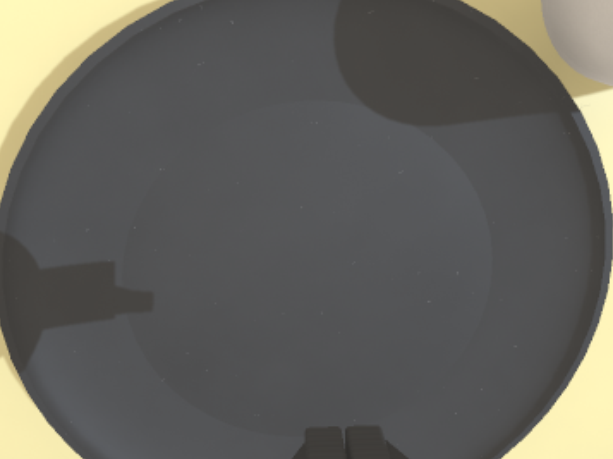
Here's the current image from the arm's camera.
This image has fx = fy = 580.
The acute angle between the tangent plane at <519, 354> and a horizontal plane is 16°.
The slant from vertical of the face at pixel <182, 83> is 76°.
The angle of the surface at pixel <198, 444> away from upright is 77°.
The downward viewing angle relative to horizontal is 68°.
